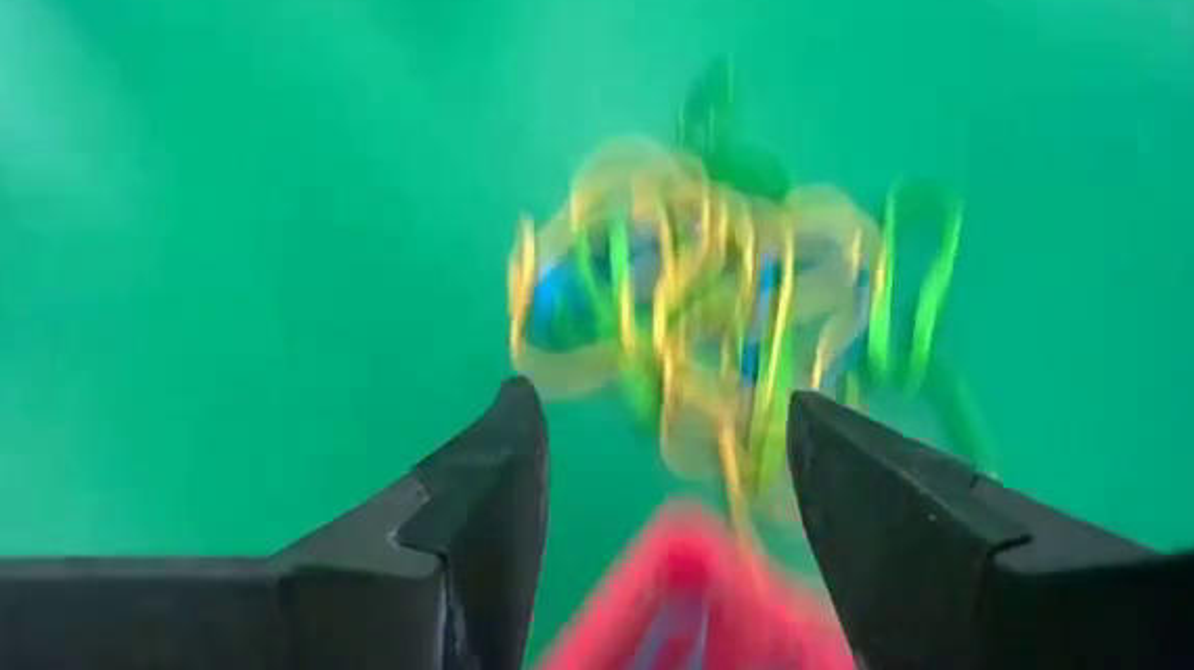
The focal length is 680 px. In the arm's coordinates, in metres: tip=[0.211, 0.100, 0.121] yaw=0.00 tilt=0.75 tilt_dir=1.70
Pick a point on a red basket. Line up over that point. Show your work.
Red basket: pixel (681, 570)
Spot straight below the gripper: (691, 494)
Offset right in the picture ≈ -0.002 m
Offset up in the picture ≈ -0.024 m
Picture right, in the arm's axes = (cos(yaw), sin(yaw)) = (cos(0.00), sin(0.00)) = (1.000, 0.000)
Picture up, in the arm's axes = (-sin(yaw), cos(yaw)) = (0.000, 1.000)
Move = offset right × picture right + offset up × picture up = -0.002 × (1.000, 0.000) + (-0.024) × (0.000, 1.000) = (-0.002, -0.024) m
Goal = tip + move = (0.211, 0.100) + (-0.002, -0.024) = (0.209, 0.076) m
Distance to move = √((-0.002)² + (-0.024)²) = 0.024 m
Lined up to begin with (within 0.02 m)? 0.024 ≥ 0.02, so no
